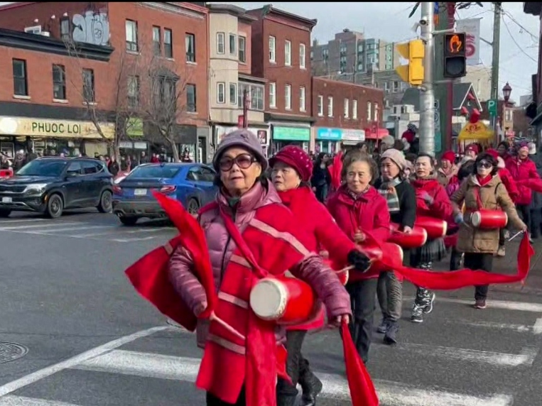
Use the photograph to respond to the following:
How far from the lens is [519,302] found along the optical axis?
7.72 metres

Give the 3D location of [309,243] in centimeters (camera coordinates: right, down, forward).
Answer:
(18, 19, 312)

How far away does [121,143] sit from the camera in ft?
116

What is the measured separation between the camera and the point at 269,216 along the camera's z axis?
9.93 ft

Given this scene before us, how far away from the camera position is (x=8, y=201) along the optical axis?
55.5 ft

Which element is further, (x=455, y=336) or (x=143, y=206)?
(x=143, y=206)

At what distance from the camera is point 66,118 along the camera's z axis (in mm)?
33181

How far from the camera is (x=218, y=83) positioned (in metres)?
42.3

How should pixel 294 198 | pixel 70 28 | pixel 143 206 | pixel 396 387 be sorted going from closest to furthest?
pixel 294 198 → pixel 396 387 → pixel 143 206 → pixel 70 28

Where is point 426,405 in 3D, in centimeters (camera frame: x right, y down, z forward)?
(108, 141, 448)

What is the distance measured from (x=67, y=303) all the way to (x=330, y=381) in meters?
3.72

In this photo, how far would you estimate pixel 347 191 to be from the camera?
16.9 ft

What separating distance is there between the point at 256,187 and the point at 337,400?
87.7 inches

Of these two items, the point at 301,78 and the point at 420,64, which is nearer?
the point at 420,64

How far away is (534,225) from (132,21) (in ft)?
97.6

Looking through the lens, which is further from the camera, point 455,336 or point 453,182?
point 453,182

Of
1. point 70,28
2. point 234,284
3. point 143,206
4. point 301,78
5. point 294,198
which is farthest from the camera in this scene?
point 301,78

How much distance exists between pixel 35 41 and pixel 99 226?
19782mm

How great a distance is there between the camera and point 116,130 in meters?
32.3

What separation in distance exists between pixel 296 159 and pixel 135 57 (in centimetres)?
3241

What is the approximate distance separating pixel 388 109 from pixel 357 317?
72.6m

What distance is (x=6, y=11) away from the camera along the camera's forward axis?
1539 inches

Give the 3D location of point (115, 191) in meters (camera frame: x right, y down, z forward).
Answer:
(-3.56, -0.25, 15.12)
